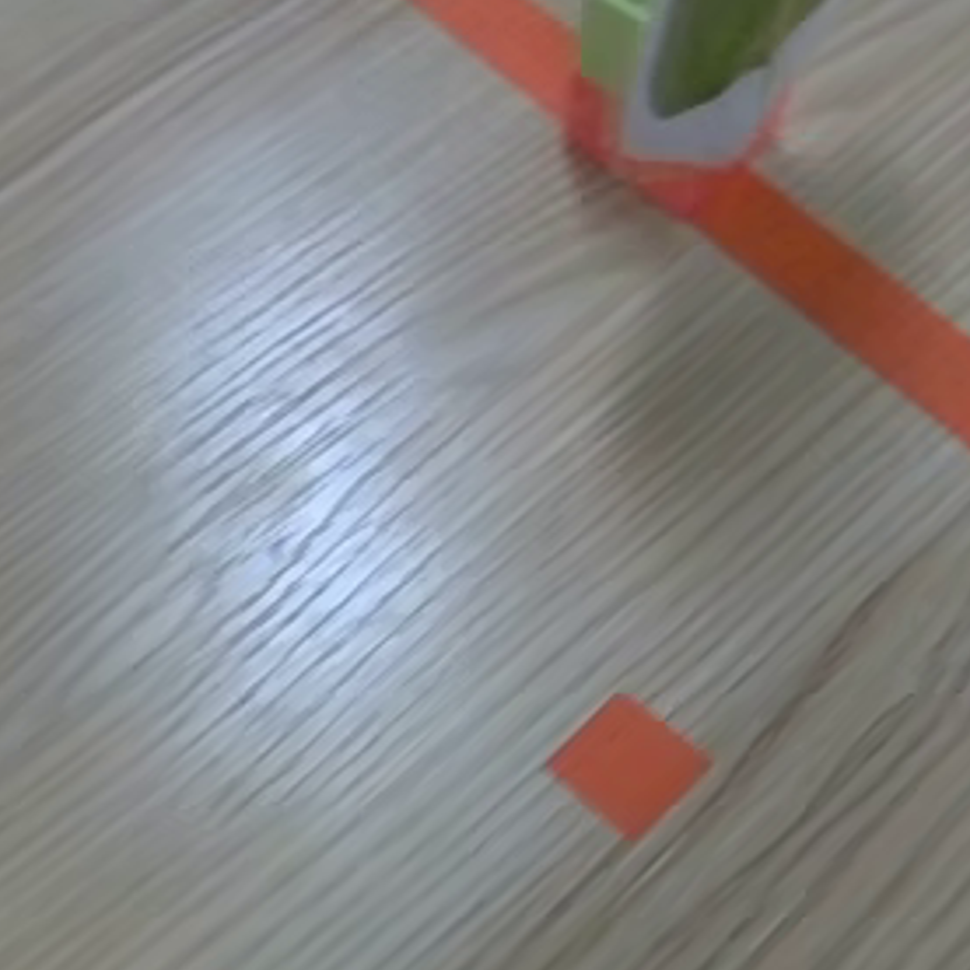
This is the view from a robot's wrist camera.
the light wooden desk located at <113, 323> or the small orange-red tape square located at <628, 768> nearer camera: small orange-red tape square
